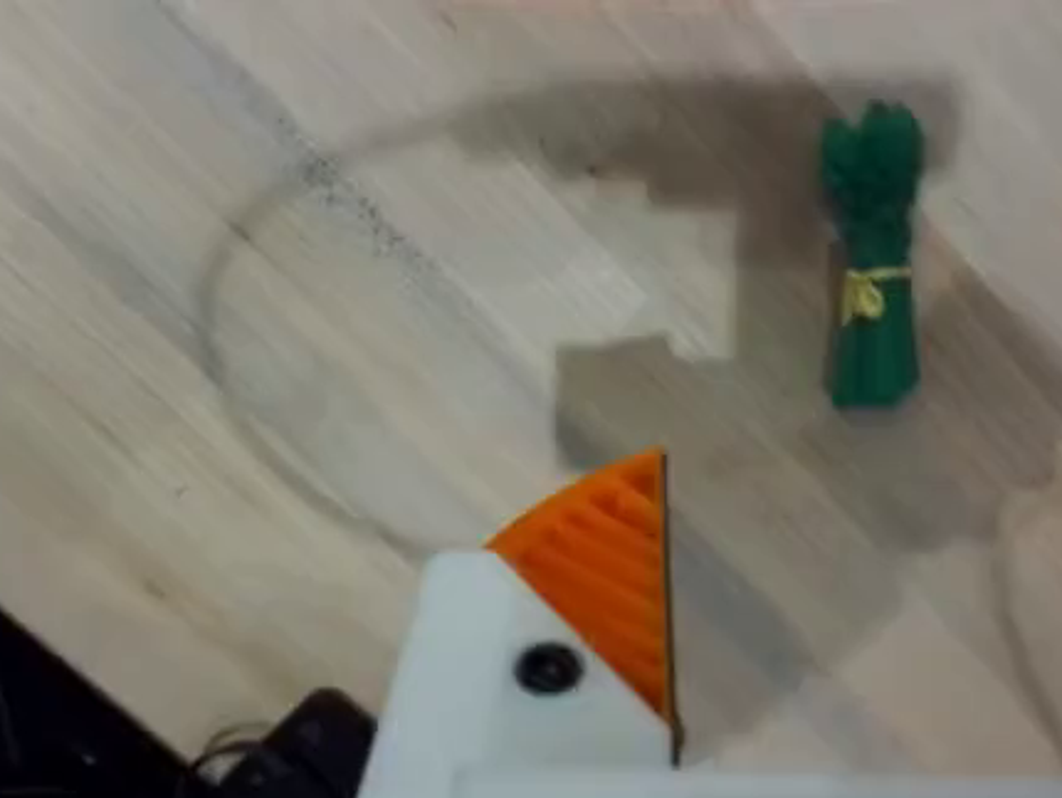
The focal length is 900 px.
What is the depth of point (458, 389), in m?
0.336
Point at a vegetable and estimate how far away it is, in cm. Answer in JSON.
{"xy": [875, 260], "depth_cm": 30.2}
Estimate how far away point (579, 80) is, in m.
0.308
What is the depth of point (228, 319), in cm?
33.0
